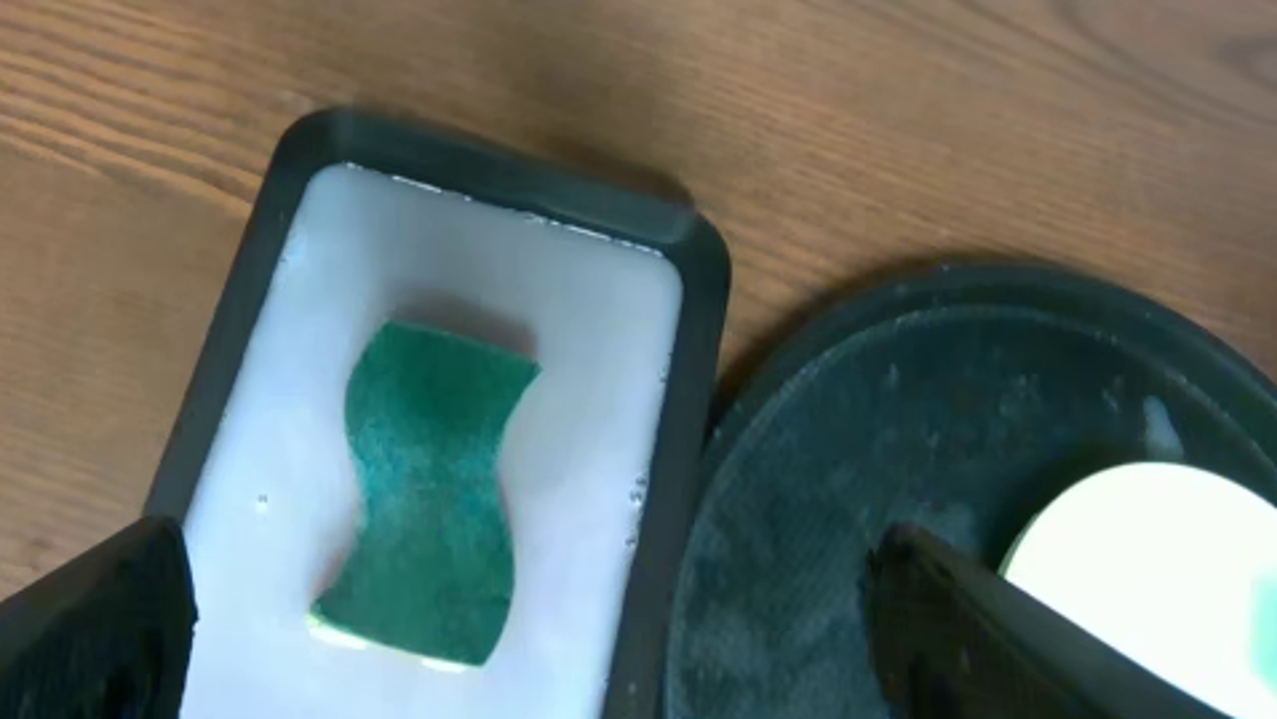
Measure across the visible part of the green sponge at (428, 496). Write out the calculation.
Actual size: about 11.4 cm
Edge pixels: (405, 650), (453, 336)
Size in the image = sqrt((453 - 405)^2 + (650 - 336)^2) = 318 px
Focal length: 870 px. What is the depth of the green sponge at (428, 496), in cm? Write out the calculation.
Depth = focal length * actual size / size in the image = 870 * 11.4 / 318 = 31.2 cm
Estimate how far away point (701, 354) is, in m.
0.355
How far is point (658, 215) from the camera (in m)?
0.365
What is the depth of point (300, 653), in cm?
31.9
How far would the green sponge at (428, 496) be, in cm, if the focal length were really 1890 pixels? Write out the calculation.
Depth = focal length * actual size / size in the image = 1890 * 11.4 / 318 = 67.8 cm
